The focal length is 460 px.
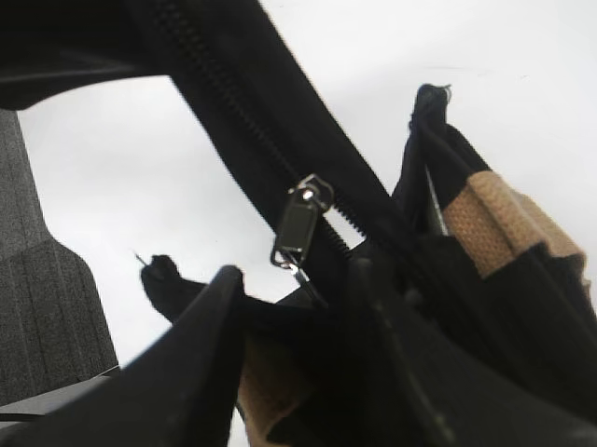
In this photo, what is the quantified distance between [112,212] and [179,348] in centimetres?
32.2

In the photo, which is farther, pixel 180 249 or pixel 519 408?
pixel 180 249

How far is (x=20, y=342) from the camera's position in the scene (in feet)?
4.050

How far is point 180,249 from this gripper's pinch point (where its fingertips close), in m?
0.244

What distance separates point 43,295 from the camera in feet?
4.218

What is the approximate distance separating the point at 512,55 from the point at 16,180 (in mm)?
1566

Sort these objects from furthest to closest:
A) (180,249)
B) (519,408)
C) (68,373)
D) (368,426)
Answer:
1. (68,373)
2. (180,249)
3. (368,426)
4. (519,408)

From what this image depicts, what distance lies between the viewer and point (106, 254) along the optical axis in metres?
0.355

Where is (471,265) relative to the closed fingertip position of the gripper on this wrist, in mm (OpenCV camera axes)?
(42, -11, -12)

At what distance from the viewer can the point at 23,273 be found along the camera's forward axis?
52.33 inches

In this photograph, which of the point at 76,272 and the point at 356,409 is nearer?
the point at 356,409

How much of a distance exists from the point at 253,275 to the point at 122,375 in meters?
0.258

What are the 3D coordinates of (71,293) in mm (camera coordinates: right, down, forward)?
(-634, 241, 1275)

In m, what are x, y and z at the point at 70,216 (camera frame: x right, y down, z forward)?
(-0.188, 0.008, 0.376)

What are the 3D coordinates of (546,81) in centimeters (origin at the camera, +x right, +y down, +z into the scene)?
(19.0, -9.7, 35.8)

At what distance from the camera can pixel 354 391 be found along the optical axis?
10.7 centimetres

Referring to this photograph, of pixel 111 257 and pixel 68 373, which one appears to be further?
pixel 68 373

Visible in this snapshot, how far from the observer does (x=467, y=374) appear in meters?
0.072

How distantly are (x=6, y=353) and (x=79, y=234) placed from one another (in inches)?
43.91

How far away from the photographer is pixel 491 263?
105 mm

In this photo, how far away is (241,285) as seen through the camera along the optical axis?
10.8 cm

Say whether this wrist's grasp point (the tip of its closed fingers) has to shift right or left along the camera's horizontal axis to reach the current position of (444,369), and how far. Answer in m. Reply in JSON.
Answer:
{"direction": "right", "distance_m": 0.024}

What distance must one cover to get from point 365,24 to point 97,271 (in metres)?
0.307

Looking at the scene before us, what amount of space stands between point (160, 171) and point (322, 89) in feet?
0.500

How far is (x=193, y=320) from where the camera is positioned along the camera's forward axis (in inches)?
3.49

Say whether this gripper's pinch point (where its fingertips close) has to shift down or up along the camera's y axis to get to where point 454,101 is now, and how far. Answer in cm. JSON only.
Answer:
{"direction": "up", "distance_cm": 10.9}

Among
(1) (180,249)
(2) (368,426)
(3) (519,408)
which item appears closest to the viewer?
(3) (519,408)
